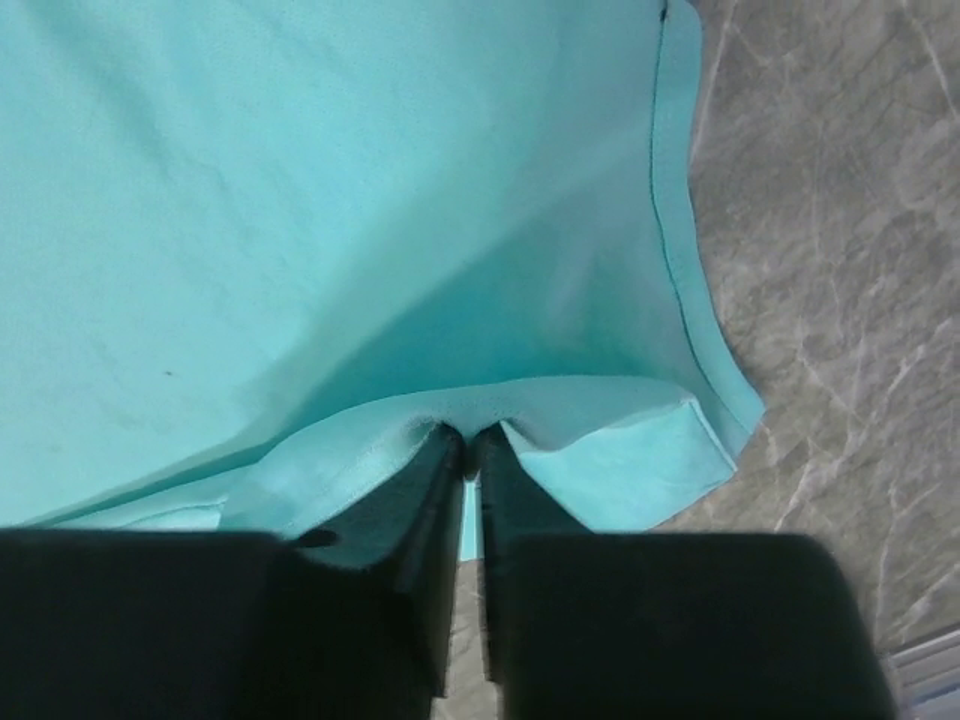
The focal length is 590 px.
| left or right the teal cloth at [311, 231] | left |
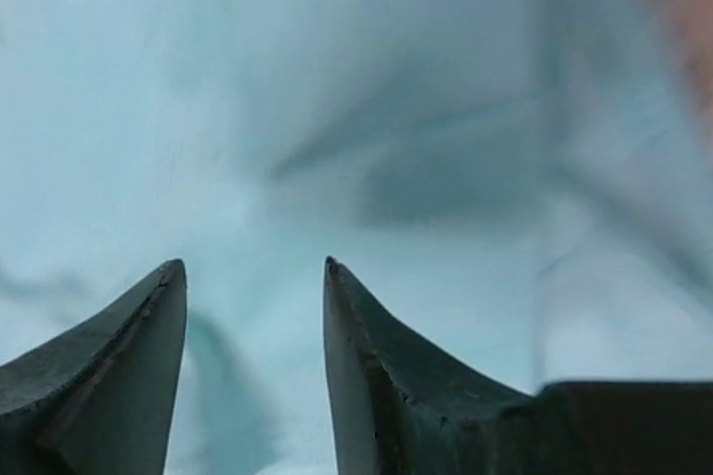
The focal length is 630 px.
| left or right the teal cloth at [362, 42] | right |
